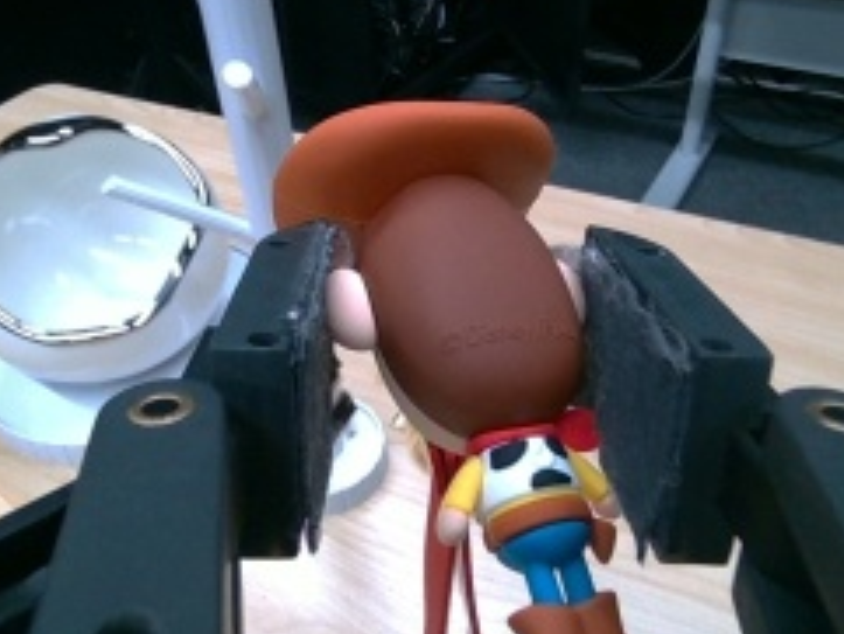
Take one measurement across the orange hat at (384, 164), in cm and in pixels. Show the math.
True size ≈ 4.6 cm
Opposite edges: (277, 175), (552, 147)
Size in pixels = √((552 − 277)² + (175 − 147)²) = 276 px
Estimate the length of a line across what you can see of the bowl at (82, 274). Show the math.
True size ≈ 12.4 cm
Opposite edges: (52, 124), (115, 375)
Size in pixels = √((115 − 52)² + (375 − 124)²) = 259 px
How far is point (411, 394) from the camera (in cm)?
9.7
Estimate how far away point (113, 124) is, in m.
0.379
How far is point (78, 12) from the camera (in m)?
1.441
